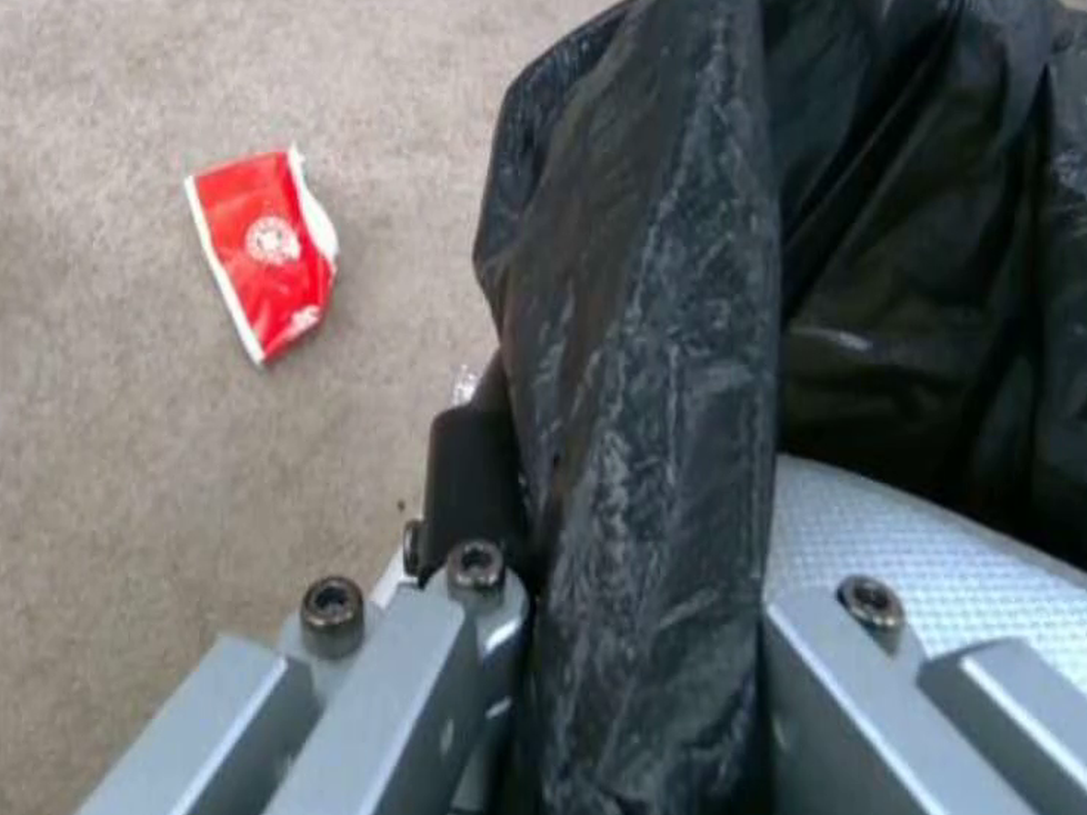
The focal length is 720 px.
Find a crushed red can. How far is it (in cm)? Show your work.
Pixel: (263, 232)
Edge pixels: (234, 161), (307, 332)
Size in the image = √((307 - 234)² + (332 - 161)²) = 186 px
Real size ≈ 15.0 cm
Depth = focal length × real size / size in the image = 720 × 15.0 / 186 = 58.1 cm
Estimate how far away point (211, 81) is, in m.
0.73
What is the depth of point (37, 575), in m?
0.44
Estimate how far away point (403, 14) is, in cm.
90.3
